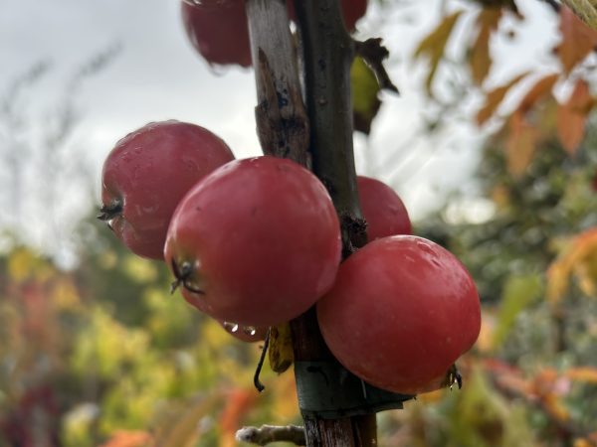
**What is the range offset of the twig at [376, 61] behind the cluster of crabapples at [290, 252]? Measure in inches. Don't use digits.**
two inches

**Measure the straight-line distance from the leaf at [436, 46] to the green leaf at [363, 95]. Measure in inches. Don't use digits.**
seven inches

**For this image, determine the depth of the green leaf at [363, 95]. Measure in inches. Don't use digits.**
twelve inches

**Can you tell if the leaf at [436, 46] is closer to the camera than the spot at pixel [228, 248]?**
no

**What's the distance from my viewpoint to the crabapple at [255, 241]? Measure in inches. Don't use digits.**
eight inches

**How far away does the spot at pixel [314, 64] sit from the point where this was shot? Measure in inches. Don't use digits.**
ten inches

